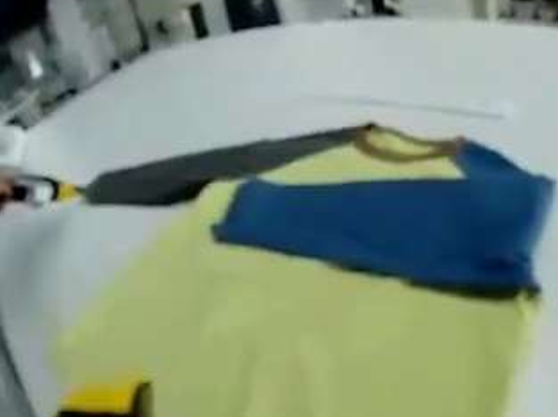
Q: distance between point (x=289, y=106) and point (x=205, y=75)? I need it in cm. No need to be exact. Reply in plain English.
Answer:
I get 44 cm.
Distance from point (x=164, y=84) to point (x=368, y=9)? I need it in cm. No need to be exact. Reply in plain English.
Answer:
Straight line: 226 cm.
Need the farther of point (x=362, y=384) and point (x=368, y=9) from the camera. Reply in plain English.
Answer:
Point (x=368, y=9) is further away.
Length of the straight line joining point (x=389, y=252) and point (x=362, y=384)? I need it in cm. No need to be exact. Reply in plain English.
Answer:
Somewhere around 11 cm.
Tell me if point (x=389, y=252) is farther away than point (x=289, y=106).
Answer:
No
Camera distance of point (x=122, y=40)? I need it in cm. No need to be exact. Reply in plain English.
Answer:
It's about 512 cm away.
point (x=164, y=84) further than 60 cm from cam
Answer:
Yes
